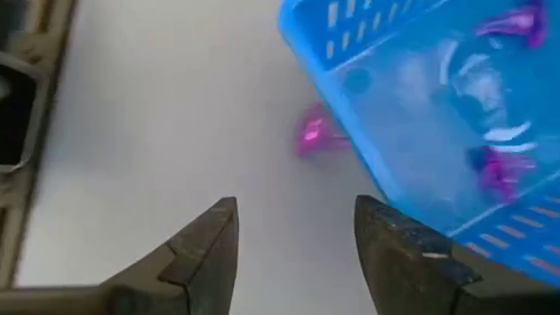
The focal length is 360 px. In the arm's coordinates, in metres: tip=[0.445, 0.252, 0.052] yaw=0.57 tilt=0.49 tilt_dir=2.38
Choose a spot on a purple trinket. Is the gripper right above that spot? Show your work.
Purple trinket: at (311, 134)
Going straight down, the gripper lands at: (299, 212)
Error right in the picture ≈ 0.006 m
Error up in the picture ≈ 0.033 m
Picture right, in the arm's axes = (cos(yaw), sin(yaw)) = (cos(0.57), sin(0.57)) = (0.842, 0.540)
Picture up, in the arm's axes = (-sin(yaw), cos(yaw)) = (-0.540, 0.842)
Move = error right * picture right + error up * picture up = 0.006 * (0.842, 0.540) + 0.033 * (-0.540, 0.842) = (-0.013, 0.031) m
Target = tip + move = (0.445, 0.252) + (-0.013, 0.031) = (0.432, 0.283) m
Length of the move = sqrt((-0.013)^2 + 0.031^2) = 0.034 m
Lined up (within 0.02 m)? 0.034 >= 0.02, so no
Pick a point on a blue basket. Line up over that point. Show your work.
Blue basket: at (441, 103)
Going straight down, the gripper lands at: (299, 212)
Error right in the picture ≈ 0.059 m
Error up in the picture ≈ 0.045 m
Picture right, in the arm's axes = (cos(yaw), sin(yaw)) = (cos(0.57), sin(0.57)) = (0.842, 0.540)
Picture up, in the arm's axes = (-sin(yaw), cos(yaw)) = (-0.540, 0.842)
Move = error right * picture right + error up * picture up = 0.059 * (0.842, 0.540) + 0.045 * (-0.540, 0.842) = (0.025, 0.070) m
Target = tip + move = (0.445, 0.252) + (0.025, 0.070) = (0.470, 0.322) m
Length of the move = sqrt(0.025^2 + 0.070^2) = 0.074 m
Already lined up (within 0.02 m)? 0.074 >= 0.02, so no
